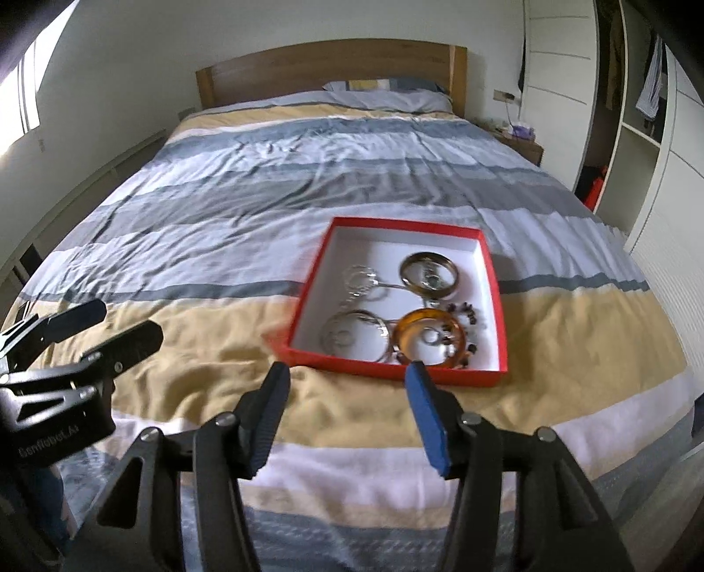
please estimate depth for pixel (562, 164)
It's about 109.3 cm away.

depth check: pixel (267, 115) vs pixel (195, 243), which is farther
Probably pixel (267, 115).

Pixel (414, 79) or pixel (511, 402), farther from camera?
Pixel (414, 79) is more distant.

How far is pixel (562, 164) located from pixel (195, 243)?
That's roughly 183.4 cm.

